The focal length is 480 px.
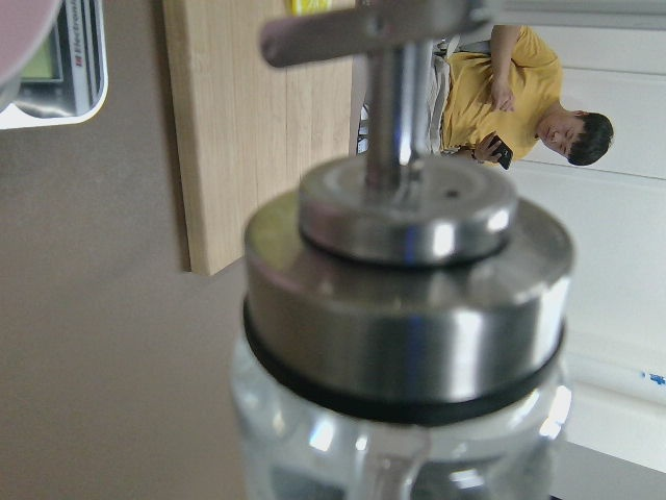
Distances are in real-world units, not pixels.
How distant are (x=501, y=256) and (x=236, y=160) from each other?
7.47 inches

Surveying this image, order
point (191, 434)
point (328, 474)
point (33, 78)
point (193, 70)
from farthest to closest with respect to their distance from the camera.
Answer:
point (191, 434) → point (193, 70) → point (328, 474) → point (33, 78)

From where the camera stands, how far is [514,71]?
196.1 cm

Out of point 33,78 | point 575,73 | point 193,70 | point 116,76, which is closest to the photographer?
point 33,78

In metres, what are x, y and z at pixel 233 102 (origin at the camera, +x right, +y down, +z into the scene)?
(-0.068, -0.098, 0.324)

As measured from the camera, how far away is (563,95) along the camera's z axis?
214.0 centimetres

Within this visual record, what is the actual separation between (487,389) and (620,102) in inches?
88.99

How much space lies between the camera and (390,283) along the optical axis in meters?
0.229

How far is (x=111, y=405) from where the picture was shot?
0.995 feet

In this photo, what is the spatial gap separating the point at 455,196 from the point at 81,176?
0.197 m

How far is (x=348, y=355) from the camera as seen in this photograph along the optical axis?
22.0cm

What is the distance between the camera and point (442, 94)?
73.13 inches

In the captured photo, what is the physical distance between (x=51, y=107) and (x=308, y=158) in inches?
9.89

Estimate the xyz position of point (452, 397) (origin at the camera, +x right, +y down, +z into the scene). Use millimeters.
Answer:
(56, 71, 230)

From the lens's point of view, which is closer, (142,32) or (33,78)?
(33,78)

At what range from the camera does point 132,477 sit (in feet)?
1.102

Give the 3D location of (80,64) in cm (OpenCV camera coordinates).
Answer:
(-11.3, -8.2, 21.4)

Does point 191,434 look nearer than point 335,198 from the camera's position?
No

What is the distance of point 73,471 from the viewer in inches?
11.27

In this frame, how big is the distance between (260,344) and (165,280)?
0.105m

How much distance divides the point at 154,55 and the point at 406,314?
20.5 centimetres

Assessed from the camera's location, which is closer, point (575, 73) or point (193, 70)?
point (193, 70)

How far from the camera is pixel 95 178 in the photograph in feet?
0.848
